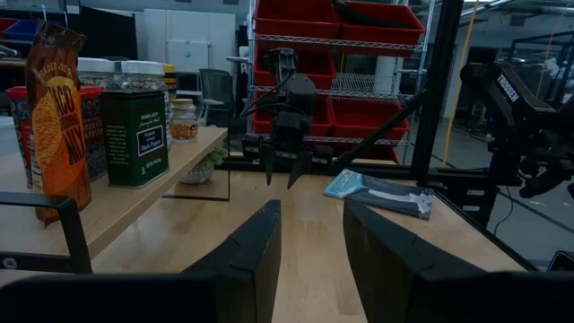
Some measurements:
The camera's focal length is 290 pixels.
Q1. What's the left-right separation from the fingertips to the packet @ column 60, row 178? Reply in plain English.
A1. The sideways correction needed to align the end effector with the packet @ column 60, row 178 is 16.1 cm to the left.

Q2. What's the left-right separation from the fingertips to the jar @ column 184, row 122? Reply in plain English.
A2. The sideways correction needed to align the end effector with the jar @ column 184, row 122 is 15.8 cm to the left.

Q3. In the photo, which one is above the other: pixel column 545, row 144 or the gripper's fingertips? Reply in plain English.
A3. Pixel column 545, row 144 appears above the gripper's fingertips in the photo.

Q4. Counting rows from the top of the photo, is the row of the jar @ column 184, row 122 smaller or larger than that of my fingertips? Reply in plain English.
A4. The row number is smaller for the jar @ column 184, row 122.

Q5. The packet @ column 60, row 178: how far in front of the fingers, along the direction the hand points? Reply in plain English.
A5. Ignoring sideways offset, the packet @ column 60, row 178 is ahead of the fingertips along the gripper's pointing direction by 7.7 cm.

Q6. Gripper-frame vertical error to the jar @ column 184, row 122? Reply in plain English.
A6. In the tool frame, the vertical correction needed to align with the jar @ column 184, row 122 is 2.7 cm down.

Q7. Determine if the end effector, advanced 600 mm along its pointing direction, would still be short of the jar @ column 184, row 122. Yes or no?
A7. No.

